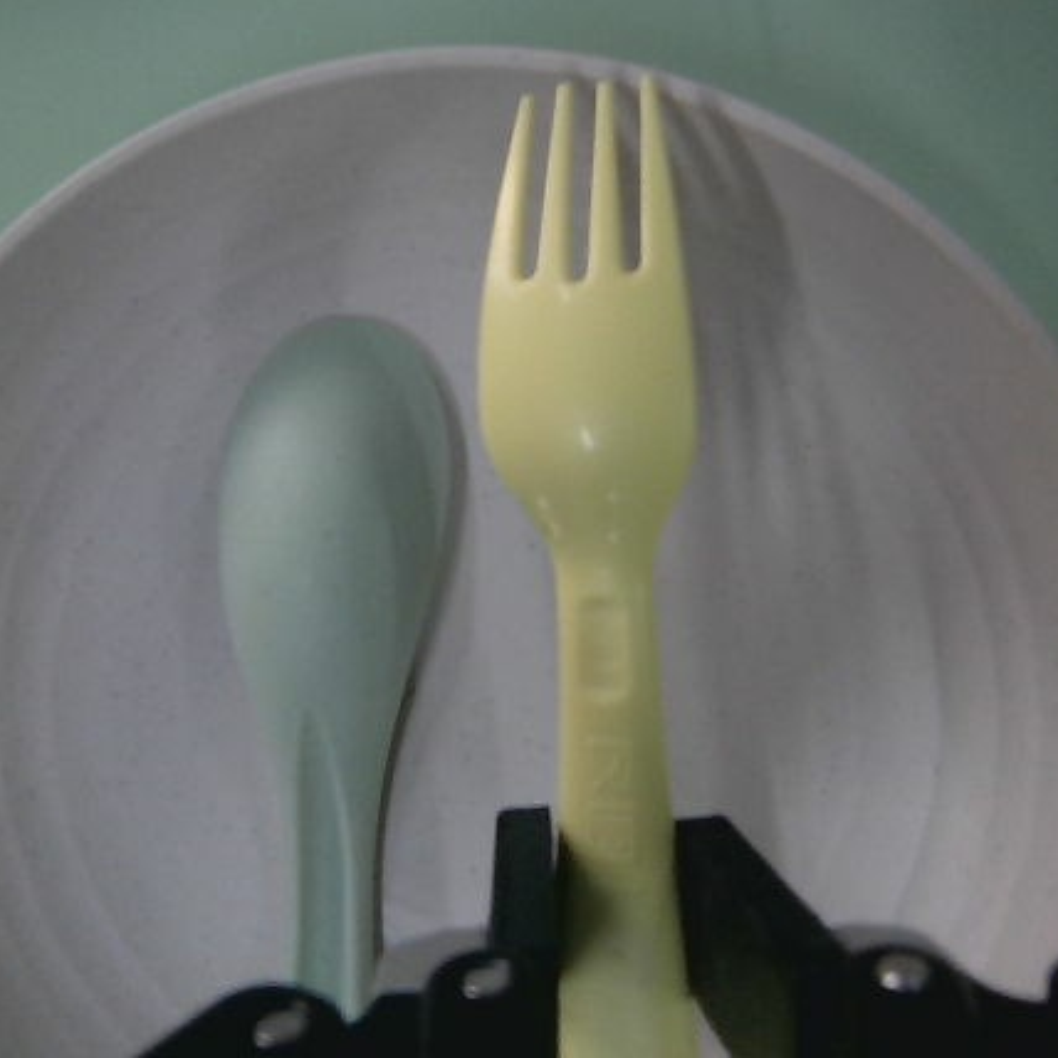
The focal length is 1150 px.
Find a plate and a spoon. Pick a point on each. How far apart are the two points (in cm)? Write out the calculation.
Plate: pixel (925, 693), depth ≈ 17.8 cm
Spoon: pixel (339, 451), depth ≈ 17.0 cm
Difference in the image plane ≈ 9.7 cm
Depth difference = 17.8 - 17.0 = 0.8 cm
Straight-line distance = sqrt(difference in the image plane^2 + depth difference^2) = sqrt(9.7^2 + 0.8^2) = 9.7 cm
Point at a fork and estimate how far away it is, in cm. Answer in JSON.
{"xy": [587, 352], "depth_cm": 15.5}
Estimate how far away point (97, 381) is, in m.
0.178
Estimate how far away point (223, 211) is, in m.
0.170
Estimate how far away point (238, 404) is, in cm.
18.0
